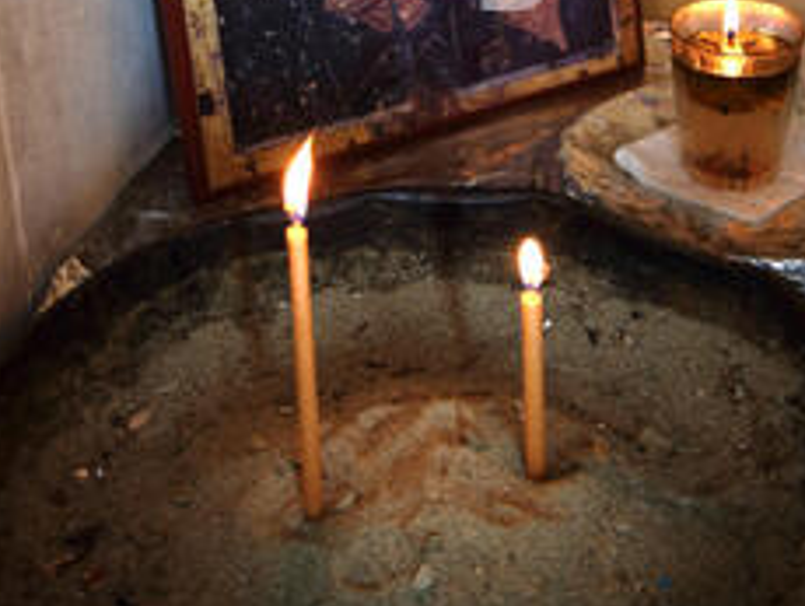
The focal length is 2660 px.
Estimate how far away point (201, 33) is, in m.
1.06
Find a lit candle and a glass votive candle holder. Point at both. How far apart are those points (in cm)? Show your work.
Lit candle: at (302, 331), depth ≈ 86.8 cm
Glass votive candle holder: at (736, 89), depth ≈ 101.0 cm
Difference in the image plane ≈ 17.7 cm
Depth difference = 101.0 - 86.8 = 14.2 cm
Distance = √(difference in the image plane² + depth difference²) = √(17.7² + 14.2²) = 22.7 cm
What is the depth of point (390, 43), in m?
1.10
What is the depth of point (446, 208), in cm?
97.1
